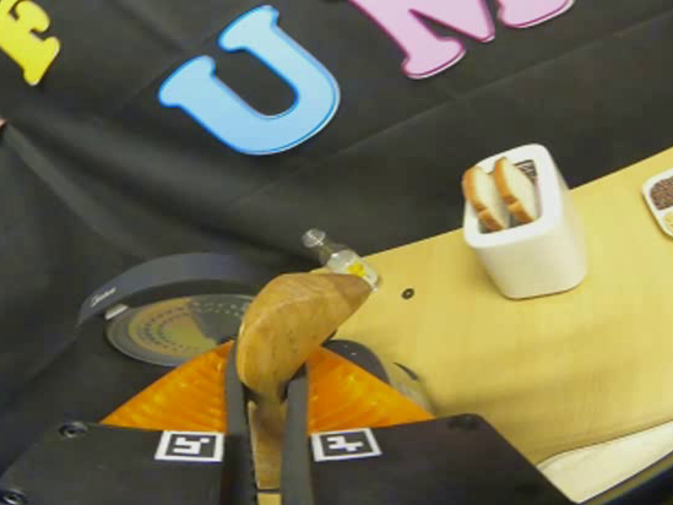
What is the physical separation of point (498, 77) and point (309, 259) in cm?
64.9

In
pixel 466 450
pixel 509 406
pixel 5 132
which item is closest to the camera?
pixel 466 450

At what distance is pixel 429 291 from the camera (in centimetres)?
68.4

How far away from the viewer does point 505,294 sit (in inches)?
20.28

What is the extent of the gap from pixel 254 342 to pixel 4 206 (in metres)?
1.025

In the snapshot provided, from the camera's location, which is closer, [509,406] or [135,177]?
[509,406]

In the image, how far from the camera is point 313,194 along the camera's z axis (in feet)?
2.705

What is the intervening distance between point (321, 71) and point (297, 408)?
2.053 ft

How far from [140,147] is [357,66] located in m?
0.519

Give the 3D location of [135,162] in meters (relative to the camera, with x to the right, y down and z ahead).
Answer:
(-0.449, -0.227, 0.727)

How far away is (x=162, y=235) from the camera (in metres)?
0.836

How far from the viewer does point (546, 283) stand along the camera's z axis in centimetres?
44.7

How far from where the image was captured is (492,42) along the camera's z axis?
0.480 m

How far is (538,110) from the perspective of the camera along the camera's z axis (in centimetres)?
56.4

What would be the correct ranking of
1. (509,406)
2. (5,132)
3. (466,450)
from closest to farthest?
(466,450) → (509,406) → (5,132)

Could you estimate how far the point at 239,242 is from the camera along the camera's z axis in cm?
88.8

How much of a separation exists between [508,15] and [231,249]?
849 mm

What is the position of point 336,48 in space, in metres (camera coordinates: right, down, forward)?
(0.017, -0.384, 0.536)

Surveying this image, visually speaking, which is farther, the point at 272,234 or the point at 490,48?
the point at 272,234

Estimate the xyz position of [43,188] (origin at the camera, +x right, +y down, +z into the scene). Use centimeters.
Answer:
(-72.0, -16.7, 69.5)

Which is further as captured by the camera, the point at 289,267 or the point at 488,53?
the point at 289,267

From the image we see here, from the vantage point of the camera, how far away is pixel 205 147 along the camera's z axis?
28.88 inches

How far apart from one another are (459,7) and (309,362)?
0.616 metres
